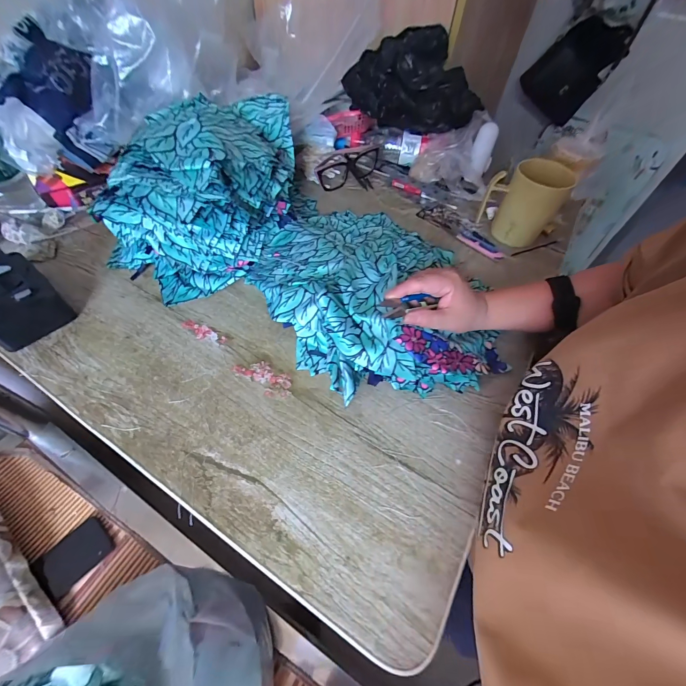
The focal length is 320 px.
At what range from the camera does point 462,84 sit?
576mm

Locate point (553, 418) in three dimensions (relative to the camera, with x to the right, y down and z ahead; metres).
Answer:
(0.171, 0.061, 0.264)

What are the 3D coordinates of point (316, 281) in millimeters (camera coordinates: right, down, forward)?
(-34, -76, 399)

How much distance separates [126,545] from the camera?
546mm

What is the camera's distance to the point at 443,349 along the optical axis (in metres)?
0.37

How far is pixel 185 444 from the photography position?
0.33 m

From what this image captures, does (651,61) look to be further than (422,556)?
Yes

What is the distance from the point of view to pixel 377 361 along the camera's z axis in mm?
356

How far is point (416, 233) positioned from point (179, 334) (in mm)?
387

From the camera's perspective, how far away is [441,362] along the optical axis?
14.29 inches

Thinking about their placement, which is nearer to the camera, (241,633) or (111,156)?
(241,633)

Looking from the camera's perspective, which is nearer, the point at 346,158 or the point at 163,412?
the point at 163,412

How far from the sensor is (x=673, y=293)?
226mm

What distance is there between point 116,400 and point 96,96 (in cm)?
43.7

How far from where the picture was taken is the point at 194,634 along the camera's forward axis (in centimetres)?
40.0

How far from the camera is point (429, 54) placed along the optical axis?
59.6cm

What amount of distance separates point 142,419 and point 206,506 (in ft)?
0.39

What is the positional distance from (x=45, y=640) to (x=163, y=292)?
521 mm

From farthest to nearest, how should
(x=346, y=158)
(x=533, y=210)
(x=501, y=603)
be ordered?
(x=346, y=158), (x=533, y=210), (x=501, y=603)

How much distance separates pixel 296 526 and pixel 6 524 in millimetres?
594

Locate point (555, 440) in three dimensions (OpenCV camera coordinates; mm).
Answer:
(167, 76, 255)

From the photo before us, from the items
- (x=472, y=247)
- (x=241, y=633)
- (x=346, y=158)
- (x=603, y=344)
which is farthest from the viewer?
(x=346, y=158)

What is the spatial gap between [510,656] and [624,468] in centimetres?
13.1
